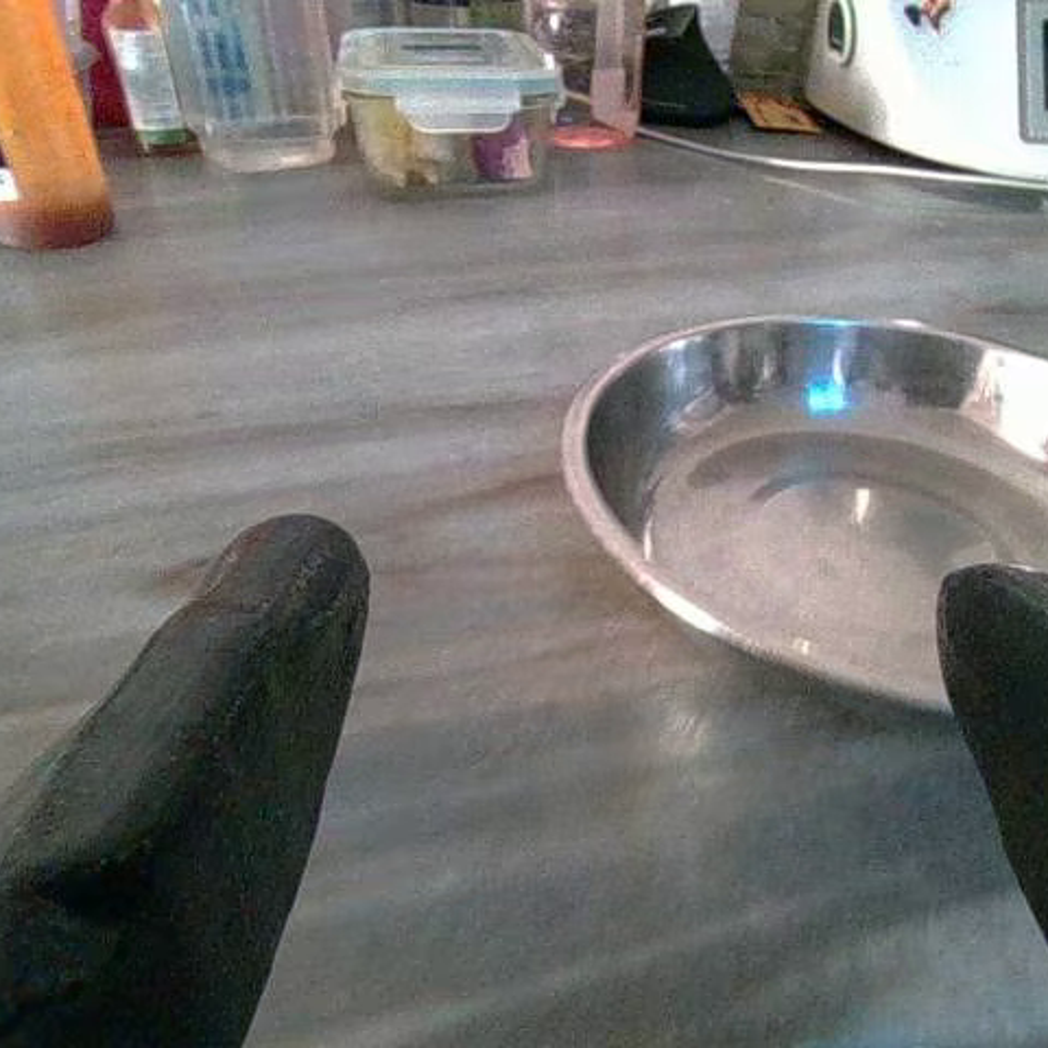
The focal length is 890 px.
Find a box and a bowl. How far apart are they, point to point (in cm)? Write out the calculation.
Box: at (455, 108), depth: about 41.7 cm
Bowl: at (787, 474), depth: about 23.5 cm
Offset in the image plane: about 21.8 cm
Depth offset = 41.7 - 23.5 = 18.2 cm
Distance = sqrt(offset in the image plane^2 + depth offset^2) = sqrt(21.8^2 + 18.2^2) = 28.4 cm
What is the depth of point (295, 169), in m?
0.478
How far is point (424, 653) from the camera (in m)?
0.188
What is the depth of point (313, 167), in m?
0.482
